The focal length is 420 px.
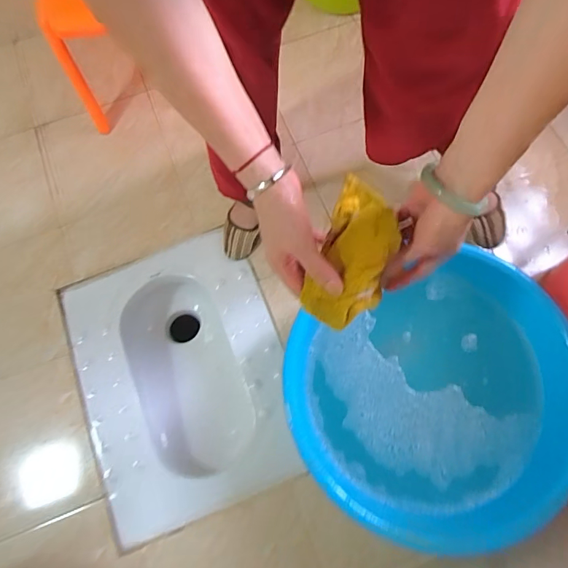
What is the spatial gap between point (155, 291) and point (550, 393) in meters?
0.848

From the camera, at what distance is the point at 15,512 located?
33.81 inches

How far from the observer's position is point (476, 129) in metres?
0.341

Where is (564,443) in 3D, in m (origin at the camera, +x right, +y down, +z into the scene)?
(0.454, 0.259, 0.690)

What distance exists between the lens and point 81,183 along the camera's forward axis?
103.8 cm

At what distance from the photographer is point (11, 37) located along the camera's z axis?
1.122 meters

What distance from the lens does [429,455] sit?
738 millimetres

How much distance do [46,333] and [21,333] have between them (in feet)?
0.170

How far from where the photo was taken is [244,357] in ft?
2.960

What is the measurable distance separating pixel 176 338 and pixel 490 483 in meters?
0.747

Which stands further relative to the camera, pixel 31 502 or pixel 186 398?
pixel 31 502

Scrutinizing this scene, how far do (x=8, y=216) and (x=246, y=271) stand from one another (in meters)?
0.588

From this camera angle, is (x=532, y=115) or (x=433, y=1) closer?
(x=532, y=115)

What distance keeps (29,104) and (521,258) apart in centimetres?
130.7

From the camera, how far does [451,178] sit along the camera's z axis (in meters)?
0.372

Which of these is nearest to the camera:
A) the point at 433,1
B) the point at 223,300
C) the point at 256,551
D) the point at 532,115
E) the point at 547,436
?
the point at 532,115

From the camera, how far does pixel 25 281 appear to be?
3.121 feet

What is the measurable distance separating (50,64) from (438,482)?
52.20 inches

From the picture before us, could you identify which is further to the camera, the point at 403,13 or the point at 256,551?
the point at 256,551

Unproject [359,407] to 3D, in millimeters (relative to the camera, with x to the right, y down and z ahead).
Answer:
(136, 223, 769)

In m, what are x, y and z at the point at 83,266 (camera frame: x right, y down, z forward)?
(-0.461, -0.041, 0.973)

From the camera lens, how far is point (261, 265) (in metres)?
0.946

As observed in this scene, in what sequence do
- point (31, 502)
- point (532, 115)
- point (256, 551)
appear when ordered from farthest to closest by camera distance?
point (31, 502), point (256, 551), point (532, 115)
